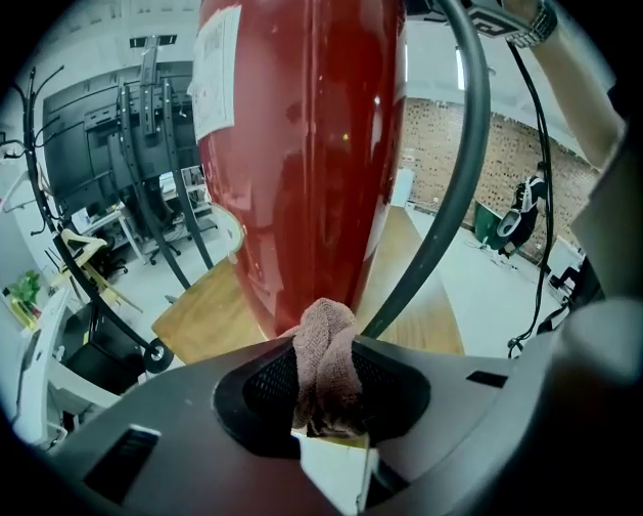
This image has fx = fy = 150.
Give me the depth of the surface at column 179, row 225.
A: 0.4 m
B: 0.9 m
C: 3.9 m
D: 1.8 m
D
Am I right that the surface at column 422, row 320 is closer to the camera than the surface at column 430, row 176, or not?
A: No
B: Yes
B
Depth reading at the surface at column 185, row 246?
A: 7.4 m
B: 1.7 m
C: 3.5 m
B
